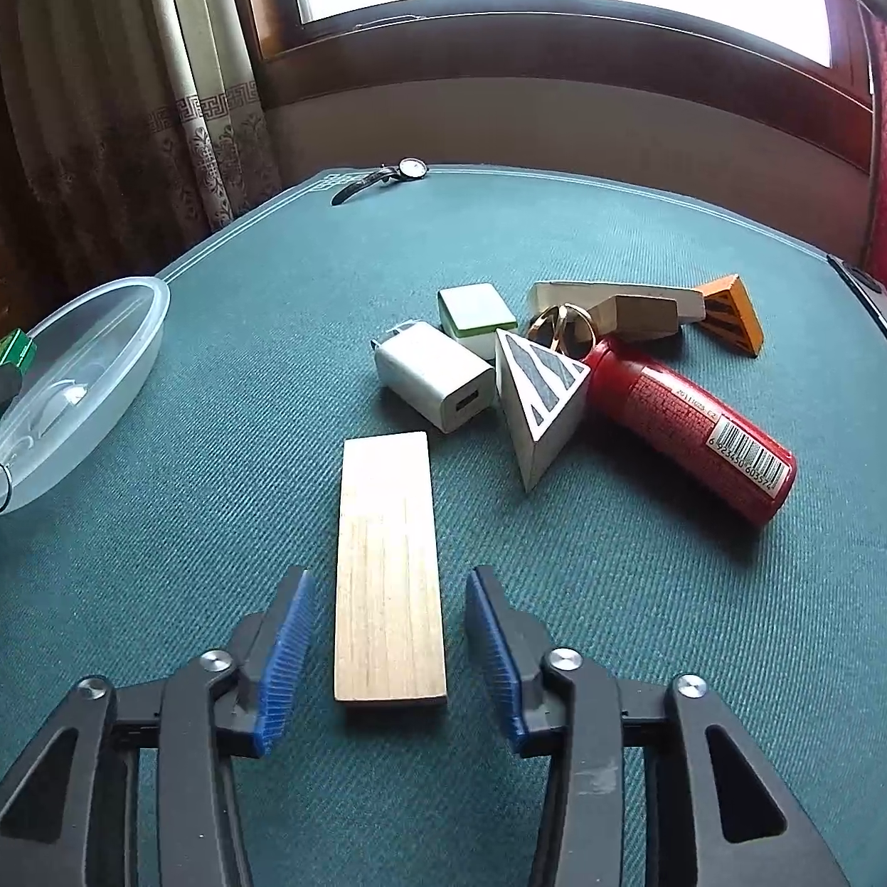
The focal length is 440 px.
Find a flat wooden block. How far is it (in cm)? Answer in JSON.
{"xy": [388, 532], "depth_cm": 13.2}
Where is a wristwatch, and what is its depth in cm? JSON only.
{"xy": [390, 171], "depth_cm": 40.3}
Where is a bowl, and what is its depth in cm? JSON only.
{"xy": [134, 360], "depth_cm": 19.6}
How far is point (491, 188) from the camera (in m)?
0.370
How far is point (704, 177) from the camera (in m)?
0.409
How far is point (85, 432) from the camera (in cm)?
17.8
